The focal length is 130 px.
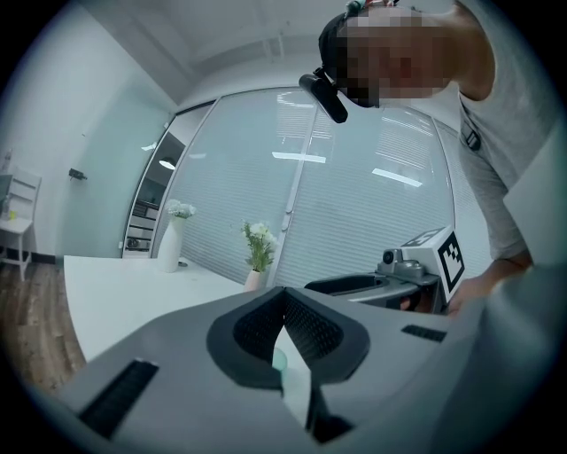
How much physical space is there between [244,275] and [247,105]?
143.5 centimetres

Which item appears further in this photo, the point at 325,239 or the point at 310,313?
the point at 325,239

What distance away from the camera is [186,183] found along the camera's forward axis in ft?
3.027

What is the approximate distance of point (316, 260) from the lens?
641mm

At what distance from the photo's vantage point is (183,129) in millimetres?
1671

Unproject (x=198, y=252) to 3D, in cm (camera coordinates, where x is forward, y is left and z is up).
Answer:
(77.9, 56.9, -18.1)

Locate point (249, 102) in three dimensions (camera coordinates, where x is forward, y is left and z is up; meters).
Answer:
(0.982, 0.334, 1.165)

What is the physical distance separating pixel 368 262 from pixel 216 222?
35.40 inches

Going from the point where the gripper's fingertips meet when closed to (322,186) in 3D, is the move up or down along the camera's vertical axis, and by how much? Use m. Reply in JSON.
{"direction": "up", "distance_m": 0.264}

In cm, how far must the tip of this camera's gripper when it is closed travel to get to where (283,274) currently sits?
58.3

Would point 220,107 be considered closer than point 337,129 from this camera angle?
No

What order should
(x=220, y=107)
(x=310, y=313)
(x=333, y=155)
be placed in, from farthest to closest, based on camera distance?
(x=220, y=107), (x=333, y=155), (x=310, y=313)

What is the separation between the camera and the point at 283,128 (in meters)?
0.835

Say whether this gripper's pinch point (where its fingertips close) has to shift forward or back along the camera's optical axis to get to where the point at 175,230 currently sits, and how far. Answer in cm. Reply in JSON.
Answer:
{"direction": "forward", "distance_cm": 34.4}

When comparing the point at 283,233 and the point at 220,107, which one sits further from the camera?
the point at 220,107

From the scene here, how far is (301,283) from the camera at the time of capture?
2.074ft

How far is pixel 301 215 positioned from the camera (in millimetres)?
698

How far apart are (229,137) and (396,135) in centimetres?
126.8

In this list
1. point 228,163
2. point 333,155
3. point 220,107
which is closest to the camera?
point 333,155

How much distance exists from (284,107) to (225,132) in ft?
1.755

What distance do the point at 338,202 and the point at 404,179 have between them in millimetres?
463

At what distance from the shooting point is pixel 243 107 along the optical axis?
0.980 metres

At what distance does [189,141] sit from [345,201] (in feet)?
4.915

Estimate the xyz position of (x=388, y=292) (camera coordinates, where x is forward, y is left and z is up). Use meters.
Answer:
(0.099, -0.098, -0.064)

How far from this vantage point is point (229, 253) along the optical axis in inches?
28.83

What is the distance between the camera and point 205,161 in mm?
923

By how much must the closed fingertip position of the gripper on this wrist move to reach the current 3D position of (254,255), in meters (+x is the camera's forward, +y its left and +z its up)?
(0.384, 0.122, -0.065)
